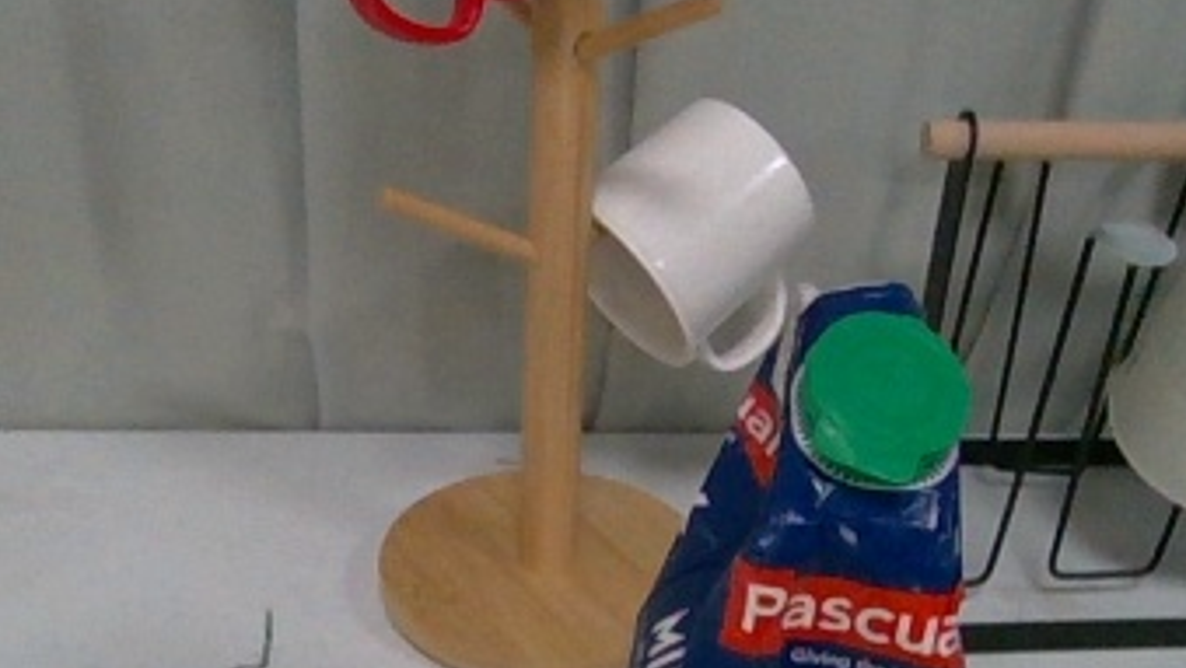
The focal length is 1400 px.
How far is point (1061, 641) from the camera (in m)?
0.51
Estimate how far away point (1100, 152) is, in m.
0.47
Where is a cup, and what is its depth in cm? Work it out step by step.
Pixel: (701, 211)
Edge pixels: (663, 363), (728, 105)
Size in the image = √((728 - 663)² + (363 - 105)²) = 266 px
Physical size ≈ 9.2 cm
Depth = focal length · physical size / size in the image = 1400 · 9.2 / 266 = 48.4 cm
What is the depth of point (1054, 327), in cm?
57.9
